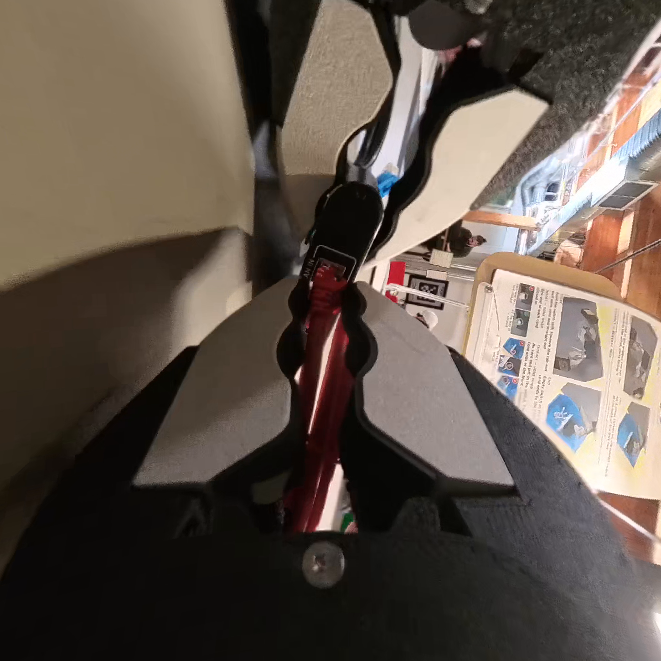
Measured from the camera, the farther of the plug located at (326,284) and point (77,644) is the plug located at (326,284).
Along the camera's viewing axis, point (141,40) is 7.7 centimeters out.
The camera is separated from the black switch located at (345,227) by 13.4 centimeters.
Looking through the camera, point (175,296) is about 10.9 centimeters away.
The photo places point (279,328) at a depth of 10.1 centimeters.
